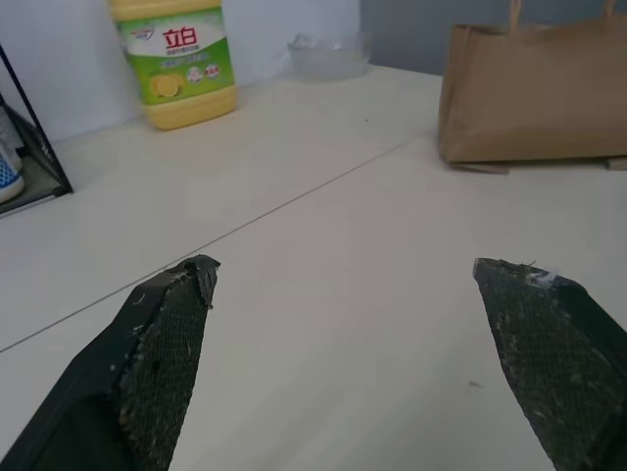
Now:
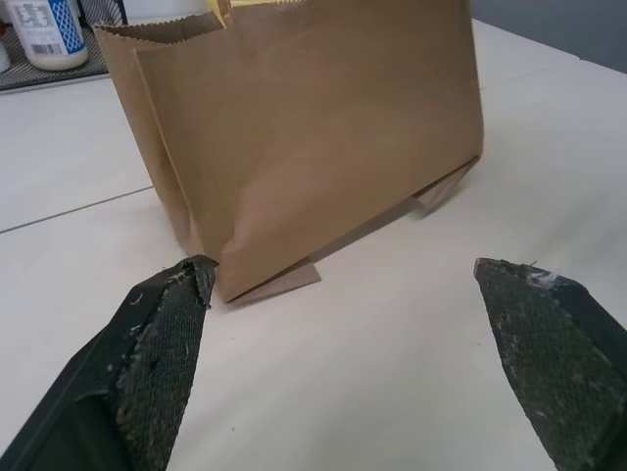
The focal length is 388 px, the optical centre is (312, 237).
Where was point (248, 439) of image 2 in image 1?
out of view
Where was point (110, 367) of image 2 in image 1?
on the gripper
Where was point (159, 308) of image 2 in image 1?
on the gripper
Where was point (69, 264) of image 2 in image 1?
out of view
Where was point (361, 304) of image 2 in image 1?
[281, 414]
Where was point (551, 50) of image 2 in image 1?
hidden
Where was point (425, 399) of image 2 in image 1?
out of view
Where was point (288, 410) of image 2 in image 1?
out of view
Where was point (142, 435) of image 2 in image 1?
on the gripper
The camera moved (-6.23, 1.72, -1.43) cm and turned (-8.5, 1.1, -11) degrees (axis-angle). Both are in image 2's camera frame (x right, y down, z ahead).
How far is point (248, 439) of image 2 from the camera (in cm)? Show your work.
Match in image 1: out of view, so can't triangulate
Estimated depth ≈ 16.3 cm
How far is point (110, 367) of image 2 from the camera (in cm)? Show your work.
Match in image 1: it moves with the camera, so can't triangulate
Estimated depth ≈ 6.0 cm
